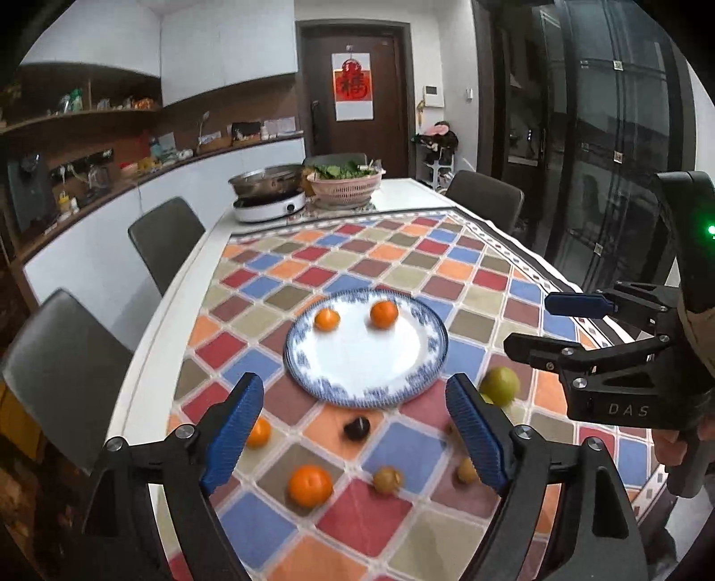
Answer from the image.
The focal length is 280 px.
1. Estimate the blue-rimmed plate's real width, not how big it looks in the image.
21.4 centimetres
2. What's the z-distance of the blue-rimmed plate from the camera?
34.2 centimetres
